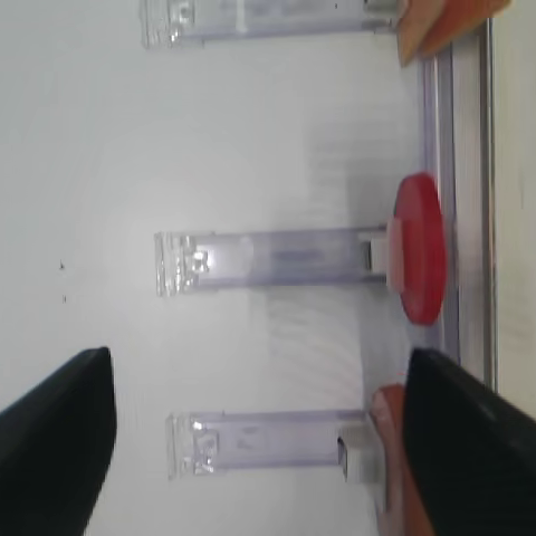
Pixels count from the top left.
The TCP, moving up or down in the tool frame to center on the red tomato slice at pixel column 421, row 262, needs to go 3.7 centimeters down.
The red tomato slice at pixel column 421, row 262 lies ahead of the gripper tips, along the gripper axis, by 14.5 centimeters.
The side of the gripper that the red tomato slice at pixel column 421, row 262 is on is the right.
